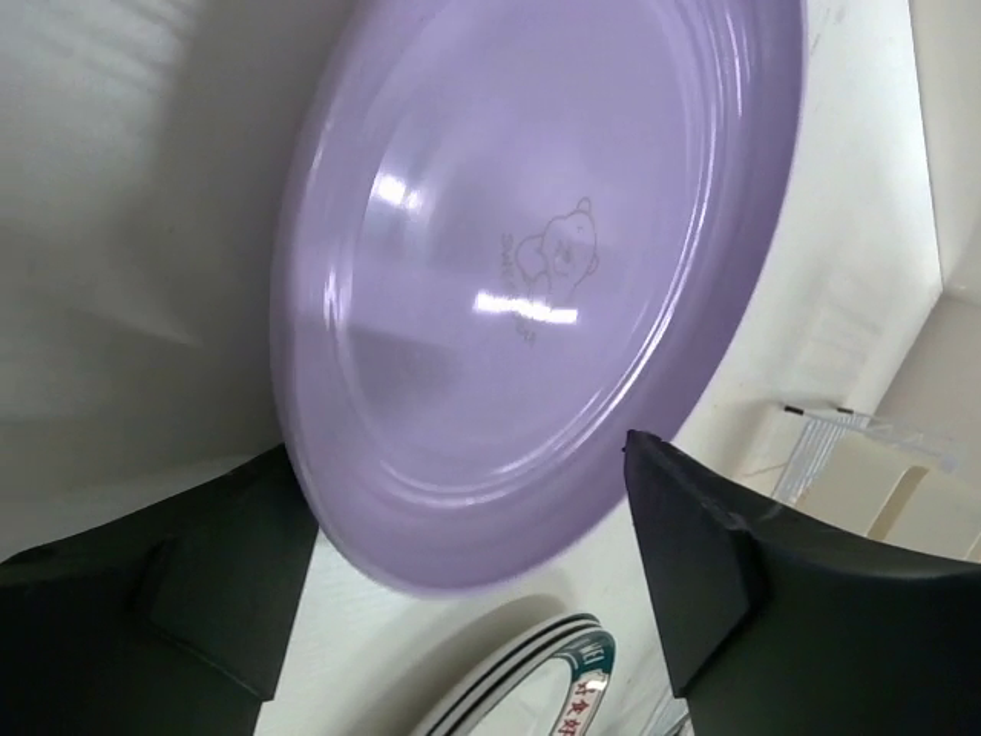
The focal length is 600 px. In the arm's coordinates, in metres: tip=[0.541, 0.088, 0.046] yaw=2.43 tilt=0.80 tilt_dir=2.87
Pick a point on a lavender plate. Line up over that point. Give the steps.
Lavender plate: at (535, 276)
Where the gripper would land: (429, 412)
Error right in the picture ≈ 0.042 m
Error up in the picture ≈ 0.025 m
Picture right, in the arm's axes = (cos(yaw), sin(yaw)) = (cos(2.43), sin(2.43)) = (-0.757, 0.653)
Picture up, in the arm's axes = (-sin(yaw), cos(yaw)) = (-0.653, -0.757)
Move = error right * picture right + error up * picture up = 0.042 * (-0.757, 0.653) + 0.025 * (-0.653, -0.757) = (-0.048, 0.009) m
Goal = tip + move = (0.541, 0.088) + (-0.048, 0.009) = (0.493, 0.097) m
Distance to move = sqrt((-0.048)^2 + 0.009^2) = 0.049 m
Lined up before moving (within 0.02 m)? 0.049 >= 0.02, so no
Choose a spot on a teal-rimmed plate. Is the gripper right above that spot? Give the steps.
Teal-rimmed plate: at (569, 693)
Where the gripper would land: (429, 412)
Error right in the picture ≈ 0.079 m
Error up in the picture ≈ -0.238 m
Picture right, in the arm's axes = (cos(yaw), sin(yaw)) = (cos(2.43), sin(2.43)) = (-0.757, 0.653)
Picture up, in the arm's axes = (-sin(yaw), cos(yaw)) = (-0.653, -0.757)
Move = error right * picture right + error up * picture up = 0.079 * (-0.757, 0.653) + (-0.238) * (-0.653, -0.757) = (0.096, 0.232) m
Goal = tip + move = (0.541, 0.088) + (0.096, 0.232) = (0.637, 0.320) m
Distance to move = sqrt(0.096^2 + 0.232^2) = 0.251 m
Lined up (within 0.02 m)? 0.251 >= 0.02, so no
